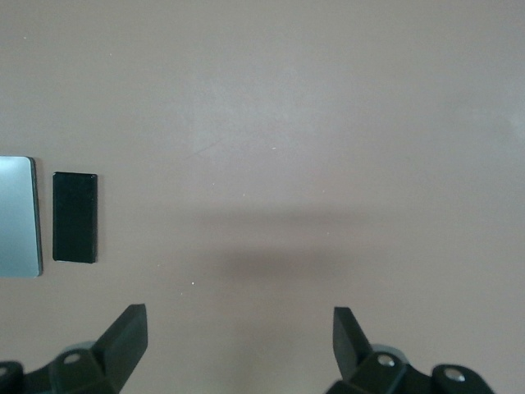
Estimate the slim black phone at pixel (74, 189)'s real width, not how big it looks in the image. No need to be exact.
approximately 0.07 meters

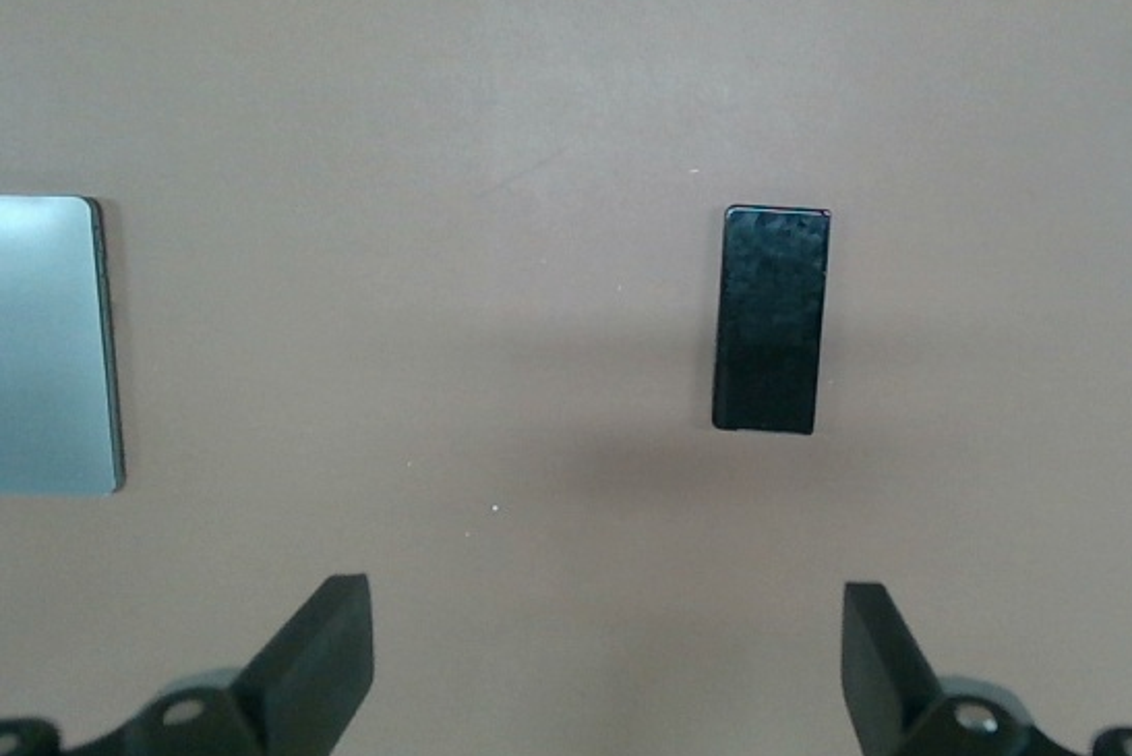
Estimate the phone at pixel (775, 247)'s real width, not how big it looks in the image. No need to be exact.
approximately 0.07 meters

